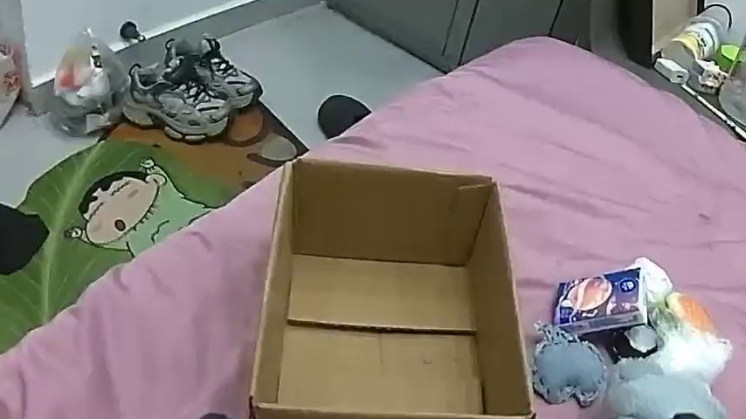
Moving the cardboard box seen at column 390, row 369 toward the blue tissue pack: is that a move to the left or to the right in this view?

right

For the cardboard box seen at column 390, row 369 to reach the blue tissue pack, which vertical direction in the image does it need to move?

up

